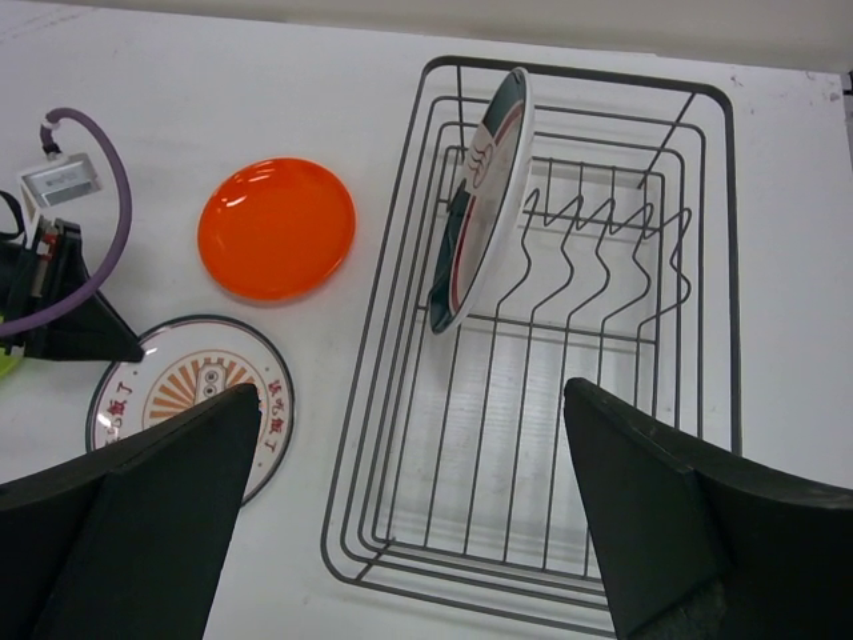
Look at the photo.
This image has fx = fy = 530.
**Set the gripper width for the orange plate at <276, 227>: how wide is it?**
It's about 14.9 centimeters across.

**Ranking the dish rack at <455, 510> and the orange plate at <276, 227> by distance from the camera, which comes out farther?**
The orange plate.

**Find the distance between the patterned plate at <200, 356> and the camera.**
About 47.2 centimeters from the camera.

